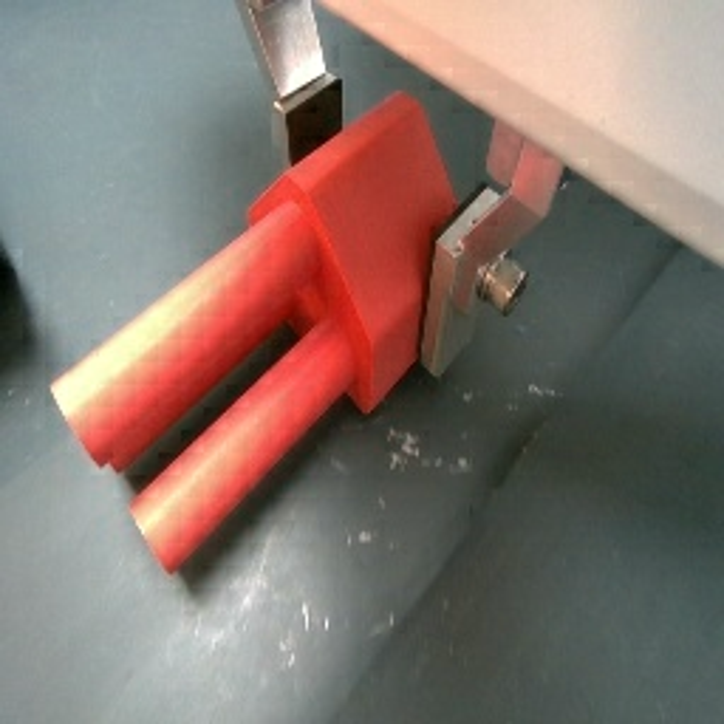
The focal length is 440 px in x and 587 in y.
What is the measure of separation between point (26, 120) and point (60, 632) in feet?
0.511

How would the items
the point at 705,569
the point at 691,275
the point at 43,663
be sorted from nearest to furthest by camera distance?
the point at 705,569, the point at 43,663, the point at 691,275

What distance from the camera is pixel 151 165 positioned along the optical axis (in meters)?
0.174

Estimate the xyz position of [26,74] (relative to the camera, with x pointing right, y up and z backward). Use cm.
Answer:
(-14.2, 9.4, -19.0)

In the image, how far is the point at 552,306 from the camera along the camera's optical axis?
0.161 meters

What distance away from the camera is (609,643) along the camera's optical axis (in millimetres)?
82

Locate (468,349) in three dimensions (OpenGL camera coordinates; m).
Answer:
(0.039, 0.003, -0.151)

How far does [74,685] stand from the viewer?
104mm

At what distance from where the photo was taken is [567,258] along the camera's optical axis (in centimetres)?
17.1

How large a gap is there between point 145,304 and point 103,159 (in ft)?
0.196

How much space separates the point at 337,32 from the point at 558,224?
0.130 metres

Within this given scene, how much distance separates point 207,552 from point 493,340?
0.341 ft

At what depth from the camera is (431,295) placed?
0.118 metres

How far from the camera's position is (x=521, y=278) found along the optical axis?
0.361 feet

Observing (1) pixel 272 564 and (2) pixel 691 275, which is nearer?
(1) pixel 272 564

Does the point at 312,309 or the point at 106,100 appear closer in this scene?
the point at 312,309

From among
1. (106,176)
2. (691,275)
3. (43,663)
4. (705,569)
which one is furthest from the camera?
(106,176)

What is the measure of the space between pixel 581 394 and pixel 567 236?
0.065m

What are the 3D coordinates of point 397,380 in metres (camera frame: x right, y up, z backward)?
(0.013, -0.004, -0.137)

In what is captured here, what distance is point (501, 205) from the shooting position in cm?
10.7

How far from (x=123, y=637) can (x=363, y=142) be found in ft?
0.369

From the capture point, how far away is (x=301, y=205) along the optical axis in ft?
0.372

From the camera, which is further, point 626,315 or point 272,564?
point 626,315
